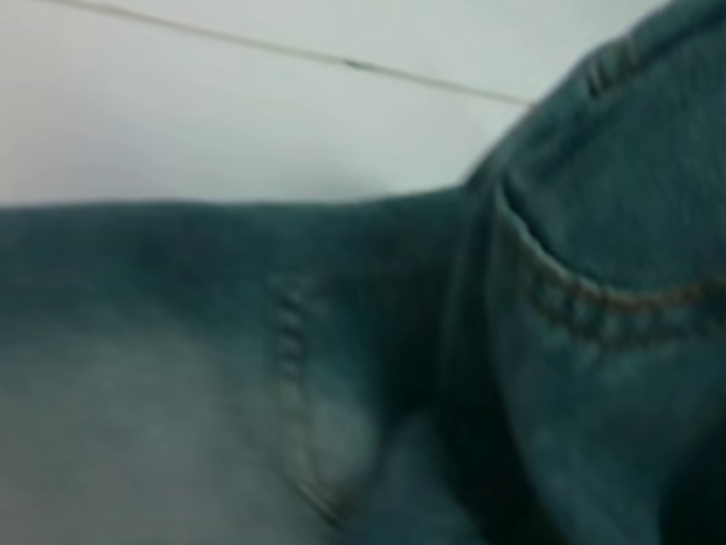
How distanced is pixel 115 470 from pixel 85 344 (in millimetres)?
32

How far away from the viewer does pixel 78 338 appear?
0.847 feet

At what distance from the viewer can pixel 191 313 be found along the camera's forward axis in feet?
0.933

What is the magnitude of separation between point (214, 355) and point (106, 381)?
3.2 centimetres

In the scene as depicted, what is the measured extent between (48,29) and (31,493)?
0.163m

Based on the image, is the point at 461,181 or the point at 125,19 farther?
the point at 461,181

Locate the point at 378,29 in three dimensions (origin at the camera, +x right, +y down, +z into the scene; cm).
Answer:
(0.6, -10.2, 47.8)

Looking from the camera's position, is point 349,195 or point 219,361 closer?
point 219,361

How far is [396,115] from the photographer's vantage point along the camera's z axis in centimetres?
43.5

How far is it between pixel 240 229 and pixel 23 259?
69 mm

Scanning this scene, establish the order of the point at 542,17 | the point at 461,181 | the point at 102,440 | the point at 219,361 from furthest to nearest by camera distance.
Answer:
the point at 542,17 > the point at 461,181 > the point at 219,361 > the point at 102,440

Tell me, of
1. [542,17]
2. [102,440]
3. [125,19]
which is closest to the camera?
[102,440]

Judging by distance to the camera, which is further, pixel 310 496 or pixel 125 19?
pixel 125 19

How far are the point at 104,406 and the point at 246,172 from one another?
4.60 inches

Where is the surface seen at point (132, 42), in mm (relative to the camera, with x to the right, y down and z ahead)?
(-72, -72, 362)

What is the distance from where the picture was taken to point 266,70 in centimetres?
40.0

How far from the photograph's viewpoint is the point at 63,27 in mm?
345

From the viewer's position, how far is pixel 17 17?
336mm

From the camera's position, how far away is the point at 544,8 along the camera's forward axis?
0.625 metres

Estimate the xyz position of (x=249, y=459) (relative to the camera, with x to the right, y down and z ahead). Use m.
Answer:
(-0.026, 0.043, 0.266)

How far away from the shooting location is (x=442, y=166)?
430 mm

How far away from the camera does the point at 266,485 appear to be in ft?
0.865

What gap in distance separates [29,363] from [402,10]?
30.8 centimetres
